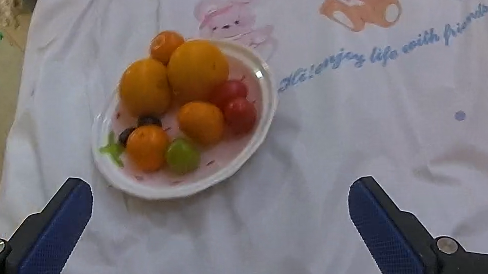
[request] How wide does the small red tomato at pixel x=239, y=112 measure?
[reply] approx. 1.1 inches
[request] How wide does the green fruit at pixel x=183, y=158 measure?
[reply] approx. 1.2 inches
